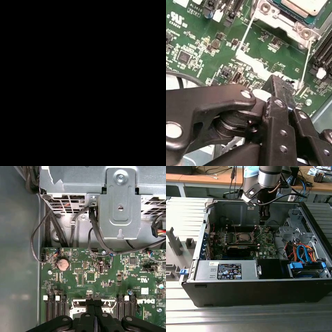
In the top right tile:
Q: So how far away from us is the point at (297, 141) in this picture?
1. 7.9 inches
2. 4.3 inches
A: 2
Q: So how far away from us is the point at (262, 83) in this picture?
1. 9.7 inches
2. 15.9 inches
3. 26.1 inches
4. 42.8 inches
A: 1
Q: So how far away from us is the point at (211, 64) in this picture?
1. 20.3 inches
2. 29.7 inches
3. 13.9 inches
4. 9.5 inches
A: 4
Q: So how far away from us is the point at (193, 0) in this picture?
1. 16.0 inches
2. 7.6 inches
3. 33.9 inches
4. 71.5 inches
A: 2
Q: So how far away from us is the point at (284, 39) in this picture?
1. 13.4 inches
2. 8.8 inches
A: 2
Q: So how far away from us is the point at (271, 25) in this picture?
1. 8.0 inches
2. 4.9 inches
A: 1
